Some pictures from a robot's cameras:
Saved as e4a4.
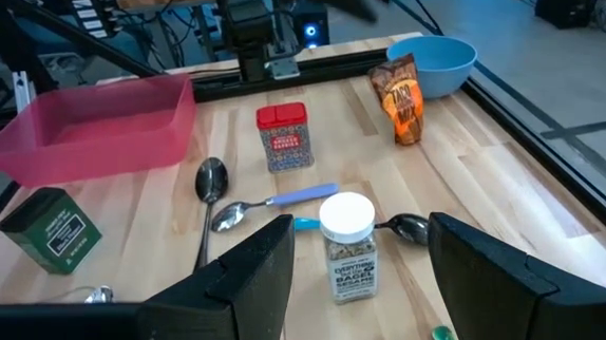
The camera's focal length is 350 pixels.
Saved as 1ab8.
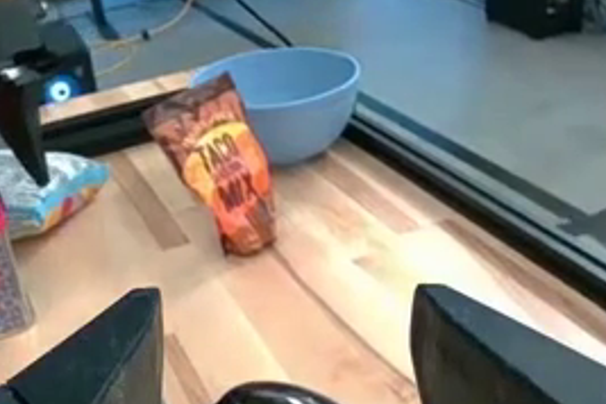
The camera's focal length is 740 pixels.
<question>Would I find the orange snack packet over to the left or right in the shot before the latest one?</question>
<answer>right</answer>
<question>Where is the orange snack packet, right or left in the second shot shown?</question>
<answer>left</answer>
